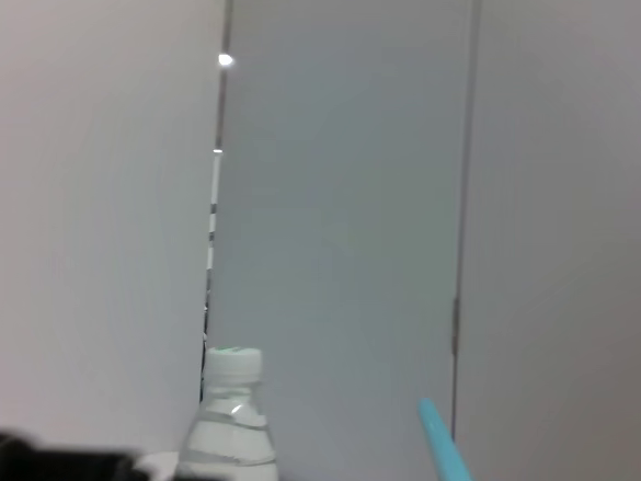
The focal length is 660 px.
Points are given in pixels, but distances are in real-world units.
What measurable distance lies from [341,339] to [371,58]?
0.279 meters

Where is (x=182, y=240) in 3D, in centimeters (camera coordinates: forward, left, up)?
(82.7, 17.2, 0.0)

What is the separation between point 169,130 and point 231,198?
0.366 feet

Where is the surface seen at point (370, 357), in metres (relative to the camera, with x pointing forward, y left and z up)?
(0.625, -0.047, -0.111)

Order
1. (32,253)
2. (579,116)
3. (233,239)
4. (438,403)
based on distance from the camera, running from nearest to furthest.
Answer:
(579,116)
(438,403)
(32,253)
(233,239)

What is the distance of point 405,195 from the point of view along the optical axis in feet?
1.989

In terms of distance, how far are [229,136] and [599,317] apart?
527 mm

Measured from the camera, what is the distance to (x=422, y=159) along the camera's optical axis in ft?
1.951

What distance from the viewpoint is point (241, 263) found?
0.803m

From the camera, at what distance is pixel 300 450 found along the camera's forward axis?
27.33 inches

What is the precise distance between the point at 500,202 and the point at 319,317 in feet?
0.788

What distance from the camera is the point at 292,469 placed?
0.703 meters

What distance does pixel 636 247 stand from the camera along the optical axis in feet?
1.467

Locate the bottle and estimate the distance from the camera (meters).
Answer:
(232,426), 0.366 meters

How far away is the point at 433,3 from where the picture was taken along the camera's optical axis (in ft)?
1.971

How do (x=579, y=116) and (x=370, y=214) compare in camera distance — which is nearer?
(x=579, y=116)

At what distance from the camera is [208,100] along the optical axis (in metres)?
0.848

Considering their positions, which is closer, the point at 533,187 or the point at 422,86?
the point at 533,187
